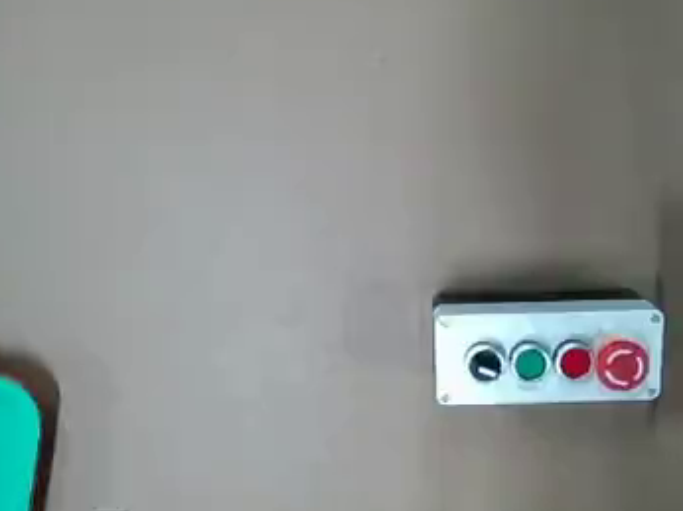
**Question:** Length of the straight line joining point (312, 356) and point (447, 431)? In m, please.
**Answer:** Approx. 0.132m.

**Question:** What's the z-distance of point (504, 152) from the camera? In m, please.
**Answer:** Approx. 0.601m.

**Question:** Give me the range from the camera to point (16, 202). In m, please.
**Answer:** Approx. 0.642m.

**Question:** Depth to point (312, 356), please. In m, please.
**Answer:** Approx. 0.646m.

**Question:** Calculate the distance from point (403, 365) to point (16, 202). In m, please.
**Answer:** Approx. 0.342m.

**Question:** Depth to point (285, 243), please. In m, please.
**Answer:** Approx. 0.630m.

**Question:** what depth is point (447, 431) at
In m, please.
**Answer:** Approx. 0.649m.

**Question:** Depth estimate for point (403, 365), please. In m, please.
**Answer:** Approx. 0.640m.

